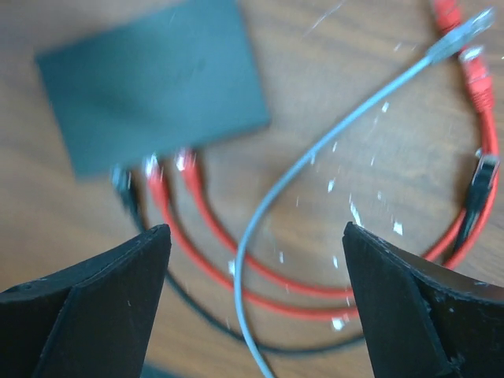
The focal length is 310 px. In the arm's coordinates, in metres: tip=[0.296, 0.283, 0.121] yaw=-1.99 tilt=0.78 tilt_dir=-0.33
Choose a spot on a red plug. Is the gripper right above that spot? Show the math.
Red plug: pixel (478, 83)
Spot straight below the gripper: (268, 202)
Gap right in the picture ≈ 0.149 m
Gap up in the picture ≈ 0.088 m
Picture right, in the arm's axes = (cos(yaw), sin(yaw)) = (cos(-1.99), sin(-1.99)) = (-0.407, -0.913)
Picture up, in the arm's axes = (-sin(yaw), cos(yaw)) = (0.913, -0.407)
Move = gap right × picture right + gap up × picture up = 0.149 × (-0.407, -0.913) + 0.088 × (0.913, -0.407) = (0.020, -0.172) m
Target = tip + move = (0.296, 0.283) + (0.020, -0.172) = (0.316, 0.111) m
Length of the move = √(0.020² + (-0.172)²) = 0.173 m
Lined up (within 0.02 m)? 0.173 ≥ 0.02, so no
